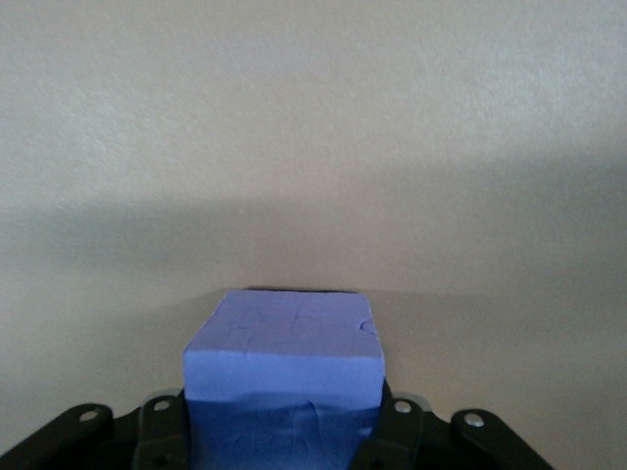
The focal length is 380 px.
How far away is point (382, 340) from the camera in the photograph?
0.173 meters

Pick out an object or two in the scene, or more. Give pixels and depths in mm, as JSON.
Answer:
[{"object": "matte purple cube", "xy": [282, 367], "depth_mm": 107}]

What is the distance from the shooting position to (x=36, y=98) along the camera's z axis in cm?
15.9

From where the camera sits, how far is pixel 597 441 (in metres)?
0.179

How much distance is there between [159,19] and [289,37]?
0.173ft

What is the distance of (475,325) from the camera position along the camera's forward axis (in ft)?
0.557

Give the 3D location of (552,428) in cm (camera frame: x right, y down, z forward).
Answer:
(11.2, 9.0, 17.9)

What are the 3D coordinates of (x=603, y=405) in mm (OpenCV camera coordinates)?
(134, 78, 175)

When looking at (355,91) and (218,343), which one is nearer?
(218,343)

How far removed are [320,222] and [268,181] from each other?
1.11 inches

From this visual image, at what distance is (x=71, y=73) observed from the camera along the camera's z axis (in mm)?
156

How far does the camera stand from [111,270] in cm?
17.3

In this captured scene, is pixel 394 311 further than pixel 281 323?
Yes

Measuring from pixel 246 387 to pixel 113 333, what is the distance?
104 mm

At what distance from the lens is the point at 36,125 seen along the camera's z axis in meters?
0.161

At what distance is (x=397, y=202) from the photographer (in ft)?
0.526

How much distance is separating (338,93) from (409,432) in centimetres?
12.3

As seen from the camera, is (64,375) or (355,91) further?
(64,375)
